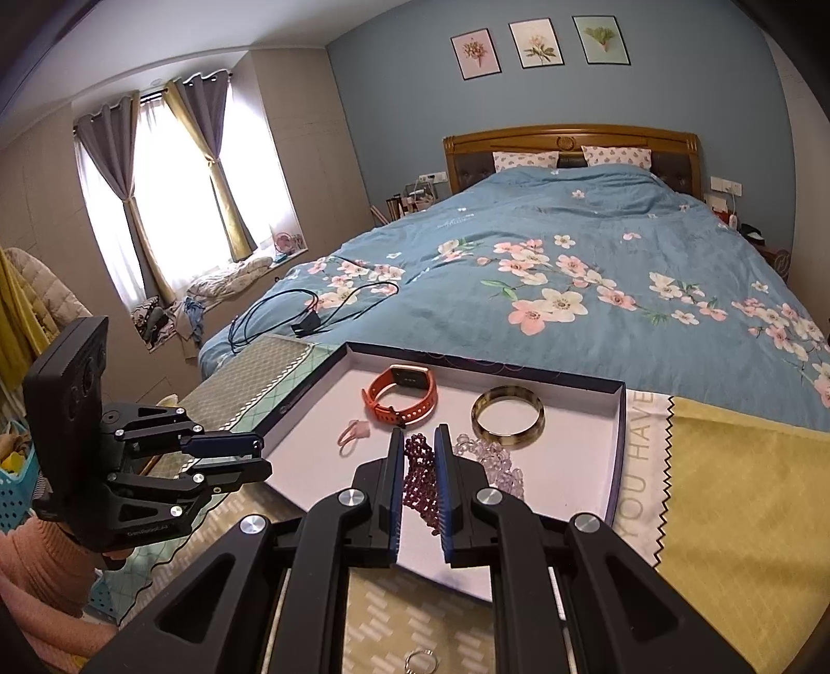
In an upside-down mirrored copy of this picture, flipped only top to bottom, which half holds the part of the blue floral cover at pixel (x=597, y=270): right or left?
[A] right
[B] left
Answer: A
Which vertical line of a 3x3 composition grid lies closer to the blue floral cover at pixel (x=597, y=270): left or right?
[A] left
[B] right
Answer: B
